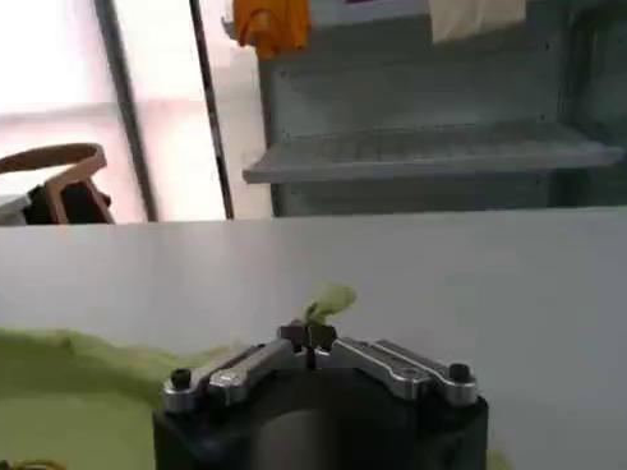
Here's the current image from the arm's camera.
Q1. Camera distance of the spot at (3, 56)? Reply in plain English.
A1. It's 181.6 cm away.

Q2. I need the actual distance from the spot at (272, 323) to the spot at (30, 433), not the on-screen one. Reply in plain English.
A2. Looks like 18.1 cm.

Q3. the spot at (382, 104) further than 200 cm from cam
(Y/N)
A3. N.

